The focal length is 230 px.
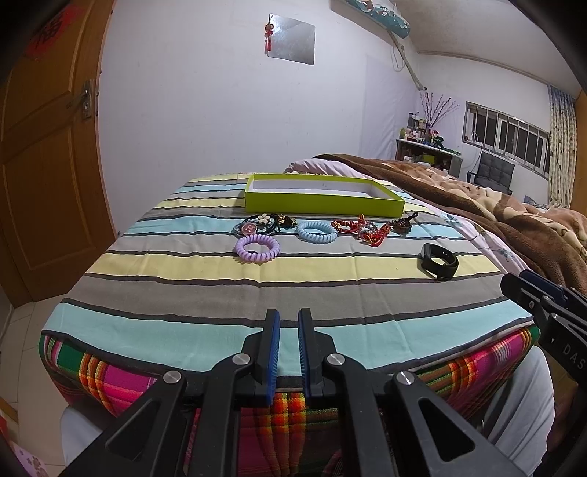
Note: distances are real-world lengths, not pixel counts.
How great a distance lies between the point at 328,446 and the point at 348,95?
2141mm

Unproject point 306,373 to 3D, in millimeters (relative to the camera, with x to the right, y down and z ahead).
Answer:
(6, 43, 76)

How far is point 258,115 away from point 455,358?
1568 millimetres

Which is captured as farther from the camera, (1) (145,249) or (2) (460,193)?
(2) (460,193)

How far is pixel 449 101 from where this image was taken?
170.9 centimetres

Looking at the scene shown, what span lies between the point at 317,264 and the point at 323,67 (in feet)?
6.02

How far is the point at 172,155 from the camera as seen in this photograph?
111.0cm

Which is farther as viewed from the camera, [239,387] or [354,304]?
[354,304]

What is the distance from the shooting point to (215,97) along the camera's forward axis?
3.501 feet

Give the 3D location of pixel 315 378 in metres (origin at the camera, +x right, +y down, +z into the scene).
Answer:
(0.009, 0.044, 0.073)

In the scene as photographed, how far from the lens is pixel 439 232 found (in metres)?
0.34

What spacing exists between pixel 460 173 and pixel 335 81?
5.660ft

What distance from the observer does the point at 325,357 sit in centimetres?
8.0

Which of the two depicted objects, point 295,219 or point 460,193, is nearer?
point 295,219

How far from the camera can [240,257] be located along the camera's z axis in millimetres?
244

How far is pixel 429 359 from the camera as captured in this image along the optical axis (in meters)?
0.13

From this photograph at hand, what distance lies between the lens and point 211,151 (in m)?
1.24

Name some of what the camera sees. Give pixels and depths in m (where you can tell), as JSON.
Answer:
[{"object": "wooden door", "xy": [40, 165]}, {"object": "lime-green empty tray", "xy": [322, 200], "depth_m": 0.348}, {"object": "blue coil hair tie", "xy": [317, 231]}, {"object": "striped cloth", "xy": [183, 293], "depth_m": 0.187}, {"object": "black wristband", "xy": [439, 261]}, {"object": "purple coil hair tie", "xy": [257, 249]}]
